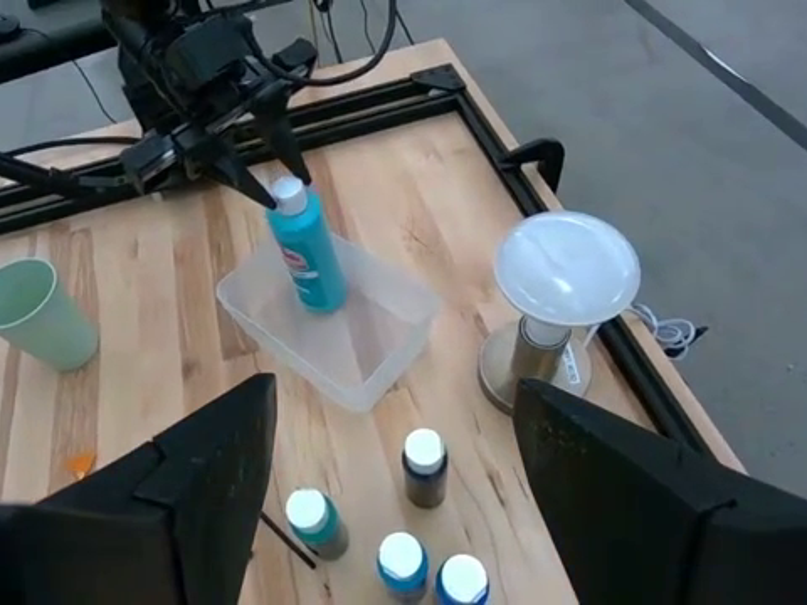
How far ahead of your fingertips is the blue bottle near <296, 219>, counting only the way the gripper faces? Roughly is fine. 356 millimeters
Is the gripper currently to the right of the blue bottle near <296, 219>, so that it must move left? yep
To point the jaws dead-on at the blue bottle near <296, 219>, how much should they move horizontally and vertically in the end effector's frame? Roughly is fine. left 54 millimeters and down 38 millimeters
